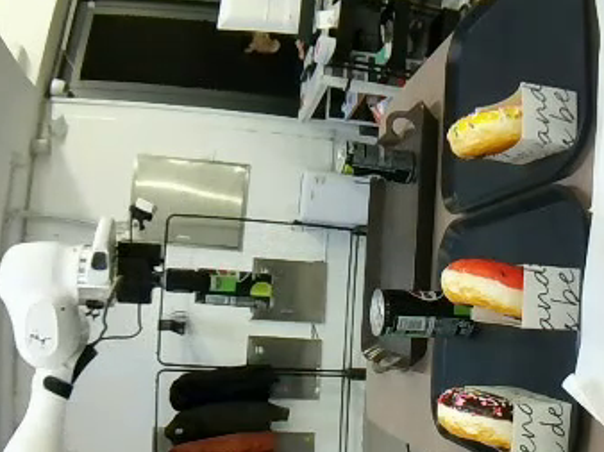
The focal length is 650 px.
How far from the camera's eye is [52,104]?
10.650 feet

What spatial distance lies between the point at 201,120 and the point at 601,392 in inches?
120.02

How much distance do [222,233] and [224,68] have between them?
0.855m

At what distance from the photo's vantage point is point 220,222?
3.244 meters

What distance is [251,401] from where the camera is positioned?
3.065 meters

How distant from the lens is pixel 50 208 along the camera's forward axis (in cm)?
319.2

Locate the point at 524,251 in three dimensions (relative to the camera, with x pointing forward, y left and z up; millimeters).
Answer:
(567, -201, -20)

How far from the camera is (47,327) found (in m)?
0.841

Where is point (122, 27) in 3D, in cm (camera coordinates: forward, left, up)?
(331.8, 97.4, 106.7)

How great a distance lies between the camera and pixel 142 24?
3327 millimetres

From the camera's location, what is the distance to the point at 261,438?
304.9cm

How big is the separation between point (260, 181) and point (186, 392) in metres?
1.095

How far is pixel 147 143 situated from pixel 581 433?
3.048m

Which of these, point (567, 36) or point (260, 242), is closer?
point (567, 36)

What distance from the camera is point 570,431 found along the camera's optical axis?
446 millimetres

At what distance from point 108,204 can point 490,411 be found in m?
2.977

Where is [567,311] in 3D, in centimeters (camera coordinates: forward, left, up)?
(46.1, -20.0, -6.2)

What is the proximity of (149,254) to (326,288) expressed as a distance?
2379 mm

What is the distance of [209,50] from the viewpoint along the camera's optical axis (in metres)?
3.337
